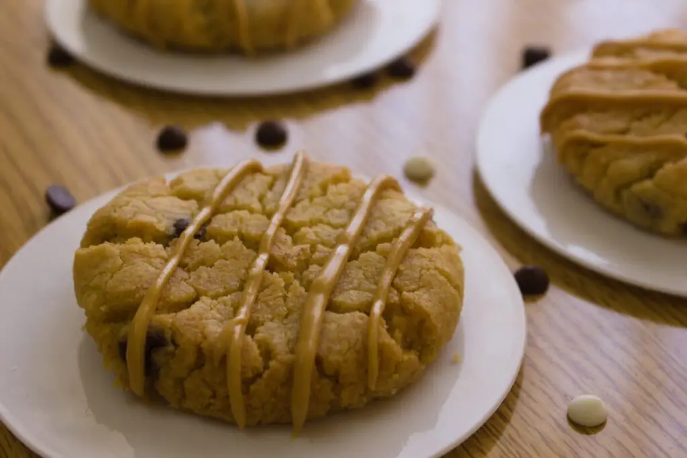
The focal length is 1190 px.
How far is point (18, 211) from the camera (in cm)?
34.9
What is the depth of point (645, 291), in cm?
33.0
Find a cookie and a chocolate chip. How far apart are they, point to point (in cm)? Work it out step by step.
Cookie: pixel (268, 292), depth ≈ 28.0 cm
Chocolate chip: pixel (147, 351), depth ≈ 27.3 cm
Difference in the image plane ≈ 3.0 cm
Depth difference = 28.0 - 27.3 = 0.7 cm
Total distance = sqrt(difference in the image plane^2 + depth difference^2) = sqrt(3.0^2 + 0.7^2) = 3.1 cm
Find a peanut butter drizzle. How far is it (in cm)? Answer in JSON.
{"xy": [253, 290], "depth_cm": 27.8}
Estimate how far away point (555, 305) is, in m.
0.326
